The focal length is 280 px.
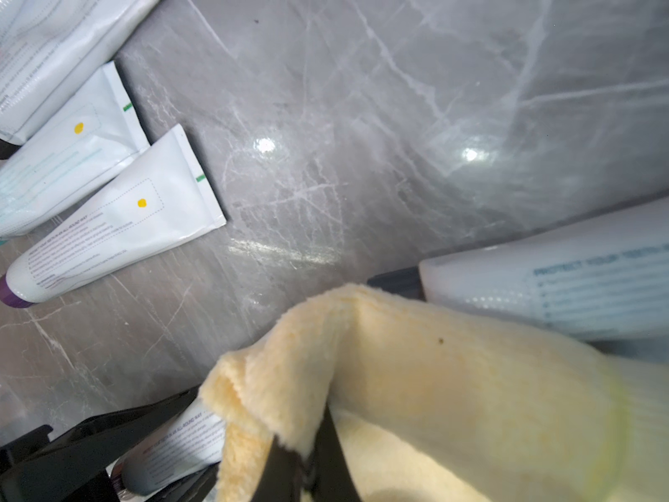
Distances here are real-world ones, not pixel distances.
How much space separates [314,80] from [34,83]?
151 mm

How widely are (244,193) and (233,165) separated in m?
0.01

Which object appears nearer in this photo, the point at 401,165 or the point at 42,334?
the point at 401,165

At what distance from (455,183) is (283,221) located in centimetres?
7.2

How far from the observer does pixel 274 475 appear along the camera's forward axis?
0.06 meters

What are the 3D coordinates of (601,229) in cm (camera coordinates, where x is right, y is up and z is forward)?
(7.4, 0.6, 8.7)

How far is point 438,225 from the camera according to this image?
11.2 cm

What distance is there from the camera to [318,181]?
4.74 inches

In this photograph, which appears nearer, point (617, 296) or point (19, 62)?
point (617, 296)

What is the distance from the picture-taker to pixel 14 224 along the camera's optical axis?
0.516 feet

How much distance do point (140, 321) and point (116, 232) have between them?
0.06 metres

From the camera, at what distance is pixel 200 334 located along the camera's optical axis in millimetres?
159

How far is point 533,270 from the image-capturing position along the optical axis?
3.51 inches

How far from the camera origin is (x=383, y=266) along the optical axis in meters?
0.12

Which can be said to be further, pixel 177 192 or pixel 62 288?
pixel 62 288

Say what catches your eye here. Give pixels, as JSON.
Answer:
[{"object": "fluffy yellow cloth", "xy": [455, 392]}]

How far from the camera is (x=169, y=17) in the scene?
0.12m

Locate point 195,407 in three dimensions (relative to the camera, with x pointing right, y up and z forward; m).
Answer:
(-0.076, -0.079, 0.147)
